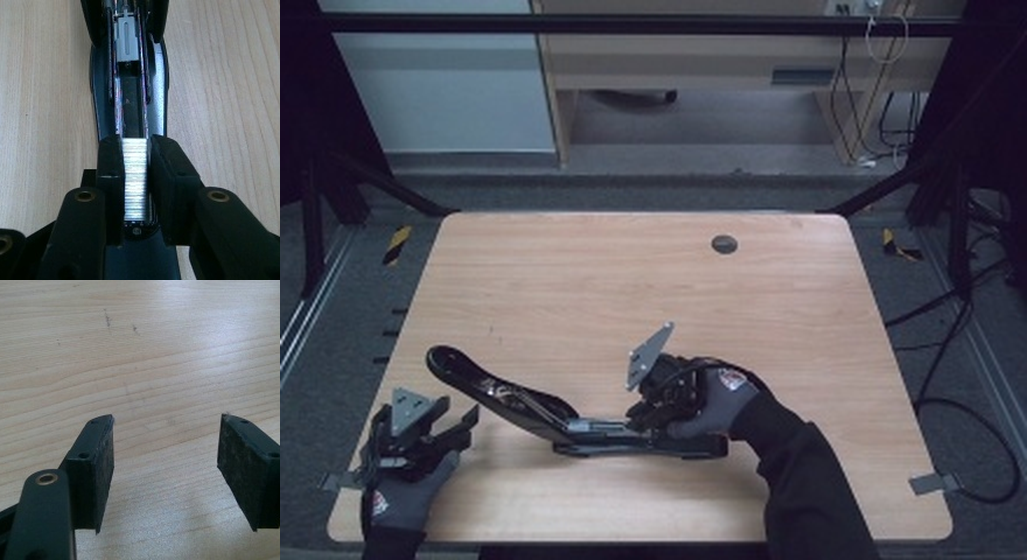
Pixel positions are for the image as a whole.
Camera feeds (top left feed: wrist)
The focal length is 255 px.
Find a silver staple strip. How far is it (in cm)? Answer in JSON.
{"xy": [135, 175], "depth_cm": 9.8}
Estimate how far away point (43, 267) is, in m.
0.047
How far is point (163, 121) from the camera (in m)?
0.154
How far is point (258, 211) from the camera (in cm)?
15.0
